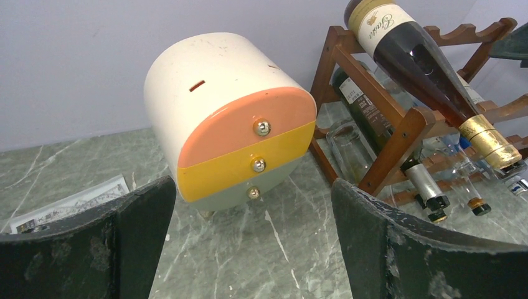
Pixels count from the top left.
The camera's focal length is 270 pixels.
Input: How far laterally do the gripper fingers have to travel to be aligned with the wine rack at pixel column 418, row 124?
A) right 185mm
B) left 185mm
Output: A
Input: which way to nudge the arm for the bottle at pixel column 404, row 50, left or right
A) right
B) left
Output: A
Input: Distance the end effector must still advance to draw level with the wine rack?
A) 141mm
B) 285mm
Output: A
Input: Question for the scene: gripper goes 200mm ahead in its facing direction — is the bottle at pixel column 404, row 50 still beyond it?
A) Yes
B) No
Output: A
